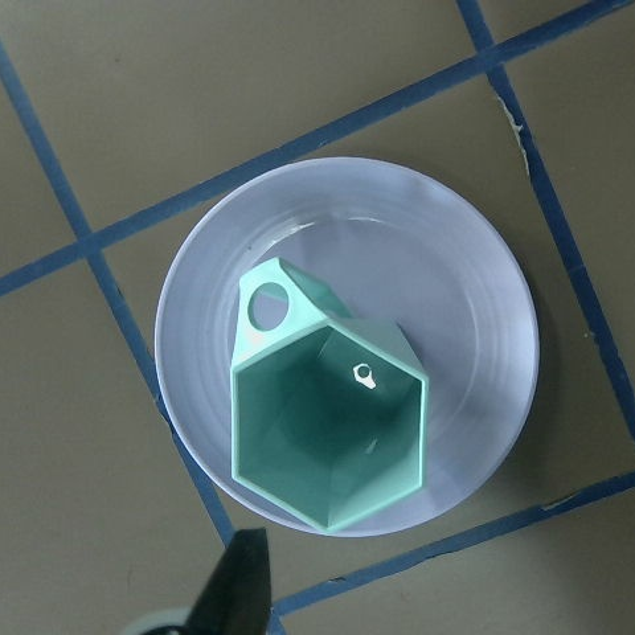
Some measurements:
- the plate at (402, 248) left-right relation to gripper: Left
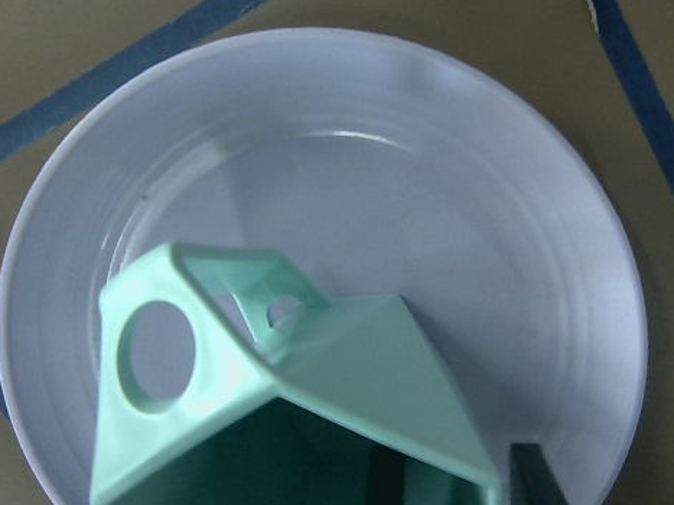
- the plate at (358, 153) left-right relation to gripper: Left
